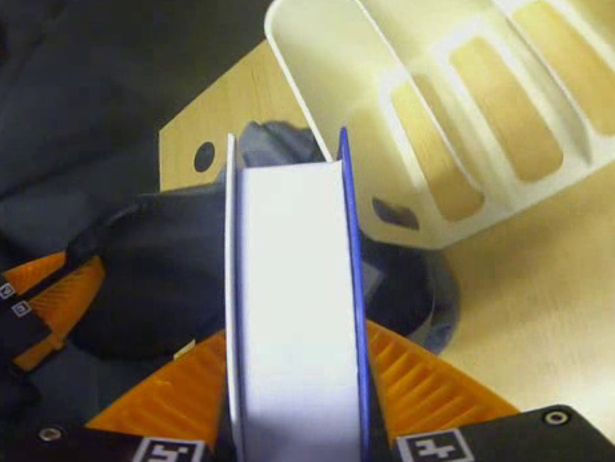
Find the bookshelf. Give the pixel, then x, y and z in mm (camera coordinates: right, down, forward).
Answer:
(520, 47), at (215, -192, 344)

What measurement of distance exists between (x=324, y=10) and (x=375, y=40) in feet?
0.261

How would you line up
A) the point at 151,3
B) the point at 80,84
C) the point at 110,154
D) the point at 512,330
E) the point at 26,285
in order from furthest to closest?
1. the point at 110,154
2. the point at 80,84
3. the point at 151,3
4. the point at 512,330
5. the point at 26,285

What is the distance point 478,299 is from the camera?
359 millimetres

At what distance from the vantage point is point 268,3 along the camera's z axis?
20.38 inches

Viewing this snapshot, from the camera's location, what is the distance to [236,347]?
4.49 inches

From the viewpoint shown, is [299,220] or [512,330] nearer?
[299,220]

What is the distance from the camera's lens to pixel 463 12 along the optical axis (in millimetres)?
355

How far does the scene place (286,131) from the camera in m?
0.524

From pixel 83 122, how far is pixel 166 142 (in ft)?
0.538

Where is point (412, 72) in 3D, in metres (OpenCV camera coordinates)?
(0.120, -0.194, 0.432)

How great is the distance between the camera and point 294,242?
0.118 meters

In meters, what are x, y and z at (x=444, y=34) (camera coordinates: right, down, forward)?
(0.148, -0.225, 0.384)

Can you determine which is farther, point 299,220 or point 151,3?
point 151,3

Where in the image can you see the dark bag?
[174,279]

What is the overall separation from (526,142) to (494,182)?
0.168 ft

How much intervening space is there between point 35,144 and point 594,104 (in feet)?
2.727

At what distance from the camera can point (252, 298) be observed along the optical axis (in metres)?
0.116

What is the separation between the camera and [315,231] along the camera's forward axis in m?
0.119
